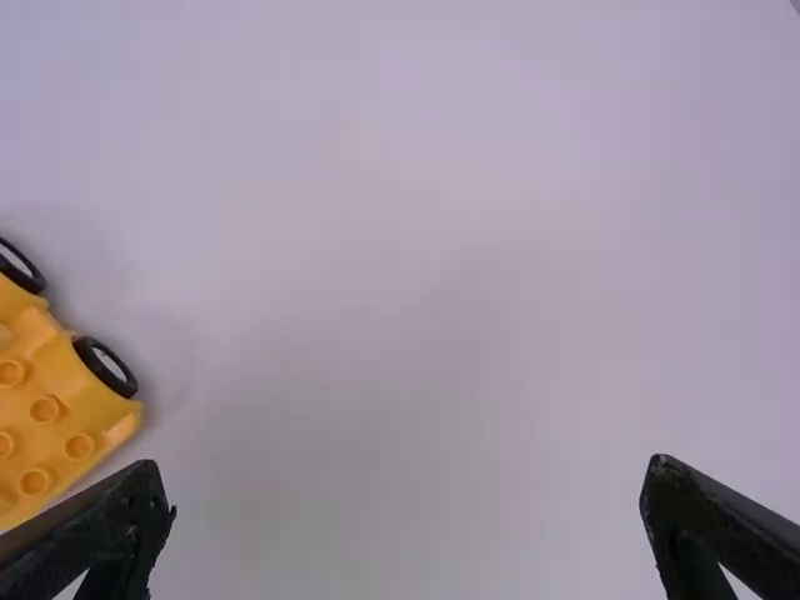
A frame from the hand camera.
**Question:** Give the lateral move that would center the gripper on the yellow car at x=68, y=409. (Unit: centimeters)
**Answer:** left by 10.9

**Question:** I want to know how far the yellow car at x=68, y=409 is from the camera. (Unit: centimeters) Just the number.
**Answer:** 15.7

